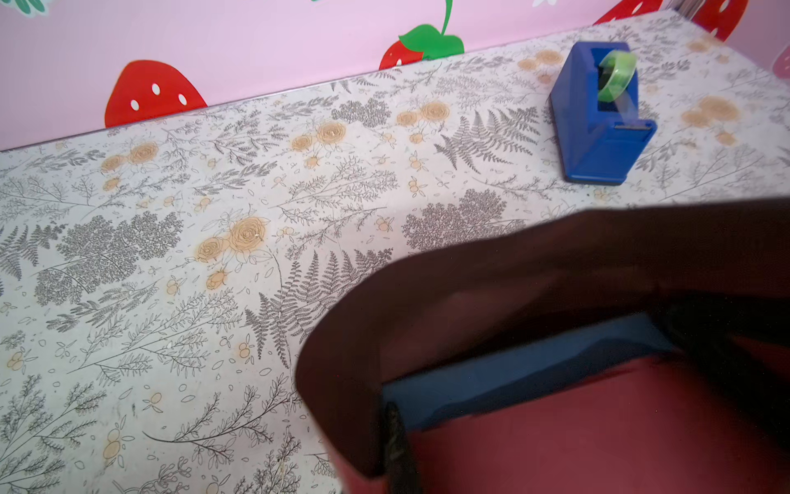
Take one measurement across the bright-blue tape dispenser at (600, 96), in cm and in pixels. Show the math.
Actual size ≈ 16.1 cm
Edges: (590, 42), (616, 184)
Apparent size = √((616 - 590)² + (184 - 42)²) = 144 px
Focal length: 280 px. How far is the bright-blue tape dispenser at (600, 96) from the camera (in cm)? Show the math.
Depth = focal length · actual size / apparent size = 280 · 16.1 / 144 = 31.3 cm
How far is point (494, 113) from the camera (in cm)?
38.0
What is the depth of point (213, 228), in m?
0.319
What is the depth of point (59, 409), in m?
0.240
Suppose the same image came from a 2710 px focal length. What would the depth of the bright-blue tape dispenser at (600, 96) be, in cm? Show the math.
Depth = focal length · actual size / apparent size = 2710 · 16.1 / 144 = 303.0 cm
